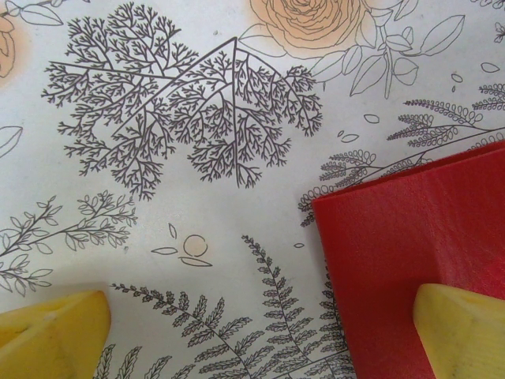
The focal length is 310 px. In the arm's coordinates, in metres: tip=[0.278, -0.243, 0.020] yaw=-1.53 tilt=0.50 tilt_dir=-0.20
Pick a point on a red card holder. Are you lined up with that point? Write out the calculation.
Red card holder: pixel (398, 232)
Spot straight below the gripper: (258, 296)
Gap right in the image ≈ 0.043 m
Gap up in the image ≈ 0.020 m
Image right, in the arm's axes = (cos(yaw), sin(yaw)) = (cos(-1.53), sin(-1.53)) = (0.041, -0.999)
Image up, in the arm's axes = (-sin(yaw), cos(yaw)) = (0.999, 0.041)
Move = gap right · image right + gap up · image up = 0.043 · (0.041, -0.999) + 0.020 · (0.999, 0.041) = (0.022, -0.042) m
Target = tip + move = (0.278, -0.243) + (0.022, -0.042) = (0.300, -0.285) m
Length of the move = √(0.022² + (-0.042)²) = 0.047 m
Lined up (within 0.02 m)? 0.047 ≥ 0.02, so no
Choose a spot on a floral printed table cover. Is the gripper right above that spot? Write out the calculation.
Floral printed table cover: pixel (174, 130)
Spot straight below the gripper: (258, 296)
Gap right in the image ≈ -0.026 m
Gap up in the image ≈ 0.054 m
Image right, in the arm's axes = (cos(yaw), sin(yaw)) = (cos(-1.53), sin(-1.53)) = (0.041, -0.999)
Image up, in the arm's axes = (-sin(yaw), cos(yaw)) = (0.999, 0.041)
Move = gap right · image right + gap up · image up = -0.026 · (0.041, -0.999) + 0.054 · (0.999, 0.041) = (0.053, 0.028) m
Target = tip + move = (0.278, -0.243) + (0.053, 0.028) = (0.331, -0.215) m
Length of the move = √(0.053² + 0.028²) = 0.060 m
Lined up (within 0.02 m)? 0.060 ≥ 0.02, so no
